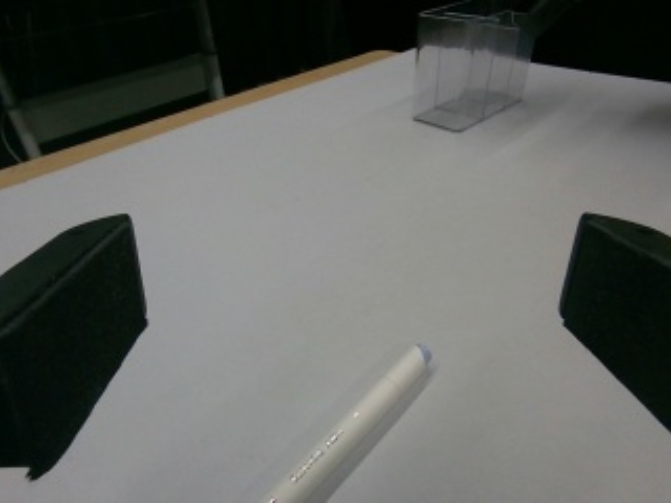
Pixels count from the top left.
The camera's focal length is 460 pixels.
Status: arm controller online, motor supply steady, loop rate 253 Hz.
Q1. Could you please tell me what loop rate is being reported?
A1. 253 Hz

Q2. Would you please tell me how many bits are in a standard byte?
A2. Eight bits

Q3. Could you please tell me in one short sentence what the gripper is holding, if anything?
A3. The gripper is not holding anything.

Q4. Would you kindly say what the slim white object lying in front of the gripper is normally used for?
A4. Writing or drawing

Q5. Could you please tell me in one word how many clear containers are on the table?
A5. One

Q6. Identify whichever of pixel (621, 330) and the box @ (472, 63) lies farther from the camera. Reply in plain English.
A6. Looks like the box @ (472, 63).

